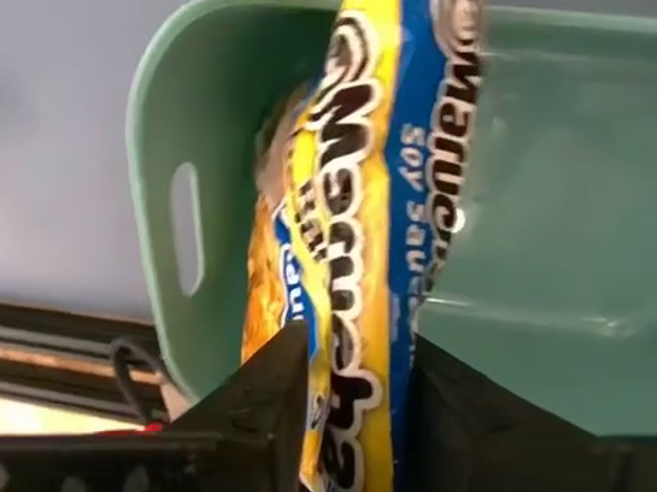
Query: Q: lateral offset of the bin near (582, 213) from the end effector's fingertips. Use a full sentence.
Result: The off-center distance of the bin near (582, 213) from the gripper centerline is 9.7 centimetres to the right.
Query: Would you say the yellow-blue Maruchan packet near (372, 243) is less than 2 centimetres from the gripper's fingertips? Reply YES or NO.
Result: NO.
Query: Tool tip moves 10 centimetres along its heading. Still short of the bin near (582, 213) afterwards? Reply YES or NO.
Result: NO.
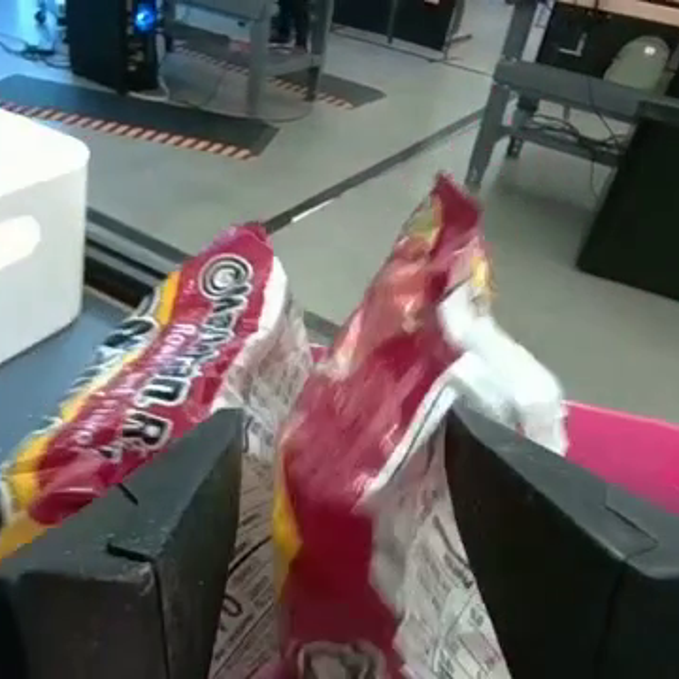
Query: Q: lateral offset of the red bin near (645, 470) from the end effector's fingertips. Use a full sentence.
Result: The off-center distance of the red bin near (645, 470) from the gripper centerline is 9.7 centimetres to the right.
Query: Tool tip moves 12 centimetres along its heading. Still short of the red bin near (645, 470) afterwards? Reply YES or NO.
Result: NO.
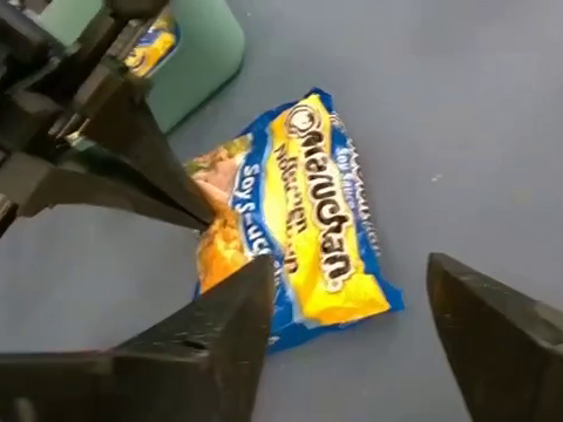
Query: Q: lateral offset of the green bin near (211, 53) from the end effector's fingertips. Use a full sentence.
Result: The off-center distance of the green bin near (211, 53) from the gripper centerline is 8.9 centimetres to the left.
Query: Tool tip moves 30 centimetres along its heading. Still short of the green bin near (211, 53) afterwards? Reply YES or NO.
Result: NO.
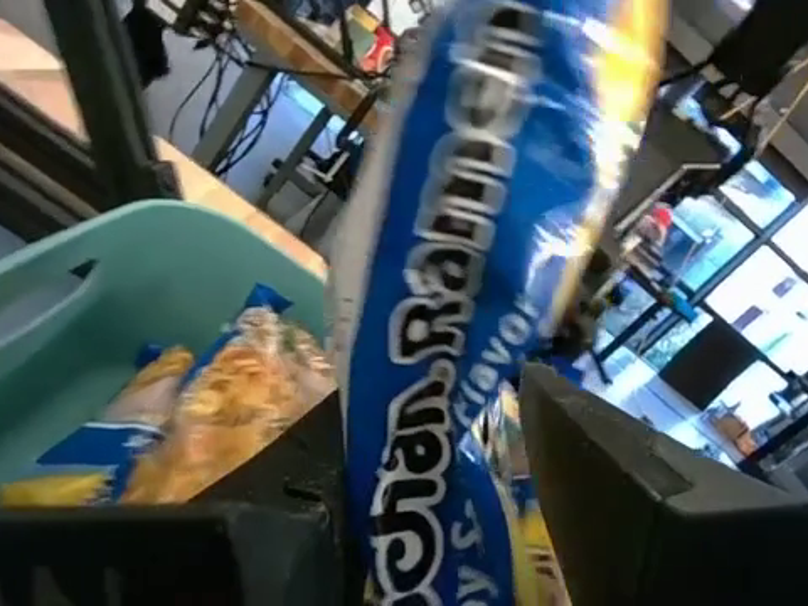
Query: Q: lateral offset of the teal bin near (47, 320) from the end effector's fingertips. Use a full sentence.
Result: The off-center distance of the teal bin near (47, 320) from the gripper centerline is 11.1 centimetres to the left.
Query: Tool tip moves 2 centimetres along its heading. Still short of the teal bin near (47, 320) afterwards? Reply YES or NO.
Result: YES.
